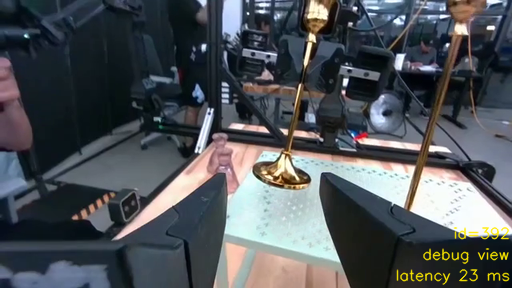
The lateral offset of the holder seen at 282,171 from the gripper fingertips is 1.9 cm to the right.
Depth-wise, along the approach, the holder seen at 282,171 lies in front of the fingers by 15.7 cm.
